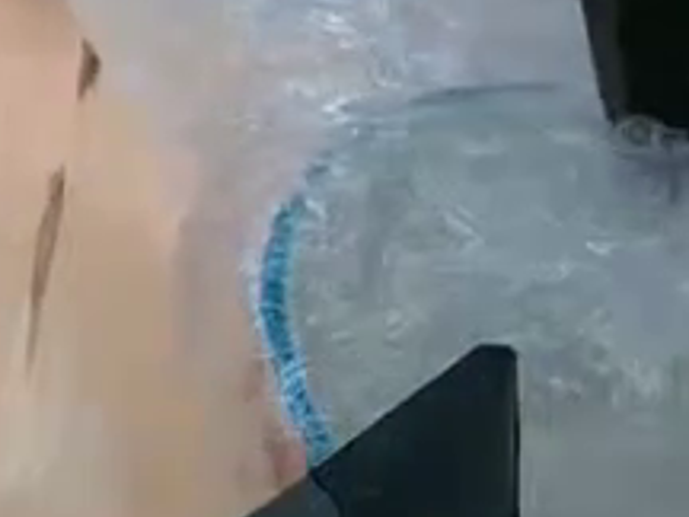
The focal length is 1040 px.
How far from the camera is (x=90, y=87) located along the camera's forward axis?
271 millimetres

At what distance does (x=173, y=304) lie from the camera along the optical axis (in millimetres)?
233

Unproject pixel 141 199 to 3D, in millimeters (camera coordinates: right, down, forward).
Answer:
(-44, -14, 250)

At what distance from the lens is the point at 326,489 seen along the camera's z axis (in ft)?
0.25

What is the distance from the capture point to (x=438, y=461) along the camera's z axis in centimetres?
7.8

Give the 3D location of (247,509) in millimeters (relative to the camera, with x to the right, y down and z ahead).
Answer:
(-17, 47, 204)

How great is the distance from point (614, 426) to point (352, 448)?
0.06m

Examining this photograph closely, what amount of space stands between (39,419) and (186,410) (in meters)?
0.03

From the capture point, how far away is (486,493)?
0.08 metres

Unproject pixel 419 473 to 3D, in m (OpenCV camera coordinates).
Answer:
(0.006, 0.016, 0.076)

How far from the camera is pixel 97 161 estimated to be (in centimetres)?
25.6

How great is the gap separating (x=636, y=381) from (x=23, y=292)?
5.57 inches

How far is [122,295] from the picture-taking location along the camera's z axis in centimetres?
23.2

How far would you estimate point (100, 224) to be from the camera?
244mm

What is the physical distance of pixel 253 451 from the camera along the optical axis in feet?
0.69

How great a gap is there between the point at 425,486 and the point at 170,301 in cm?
16.4
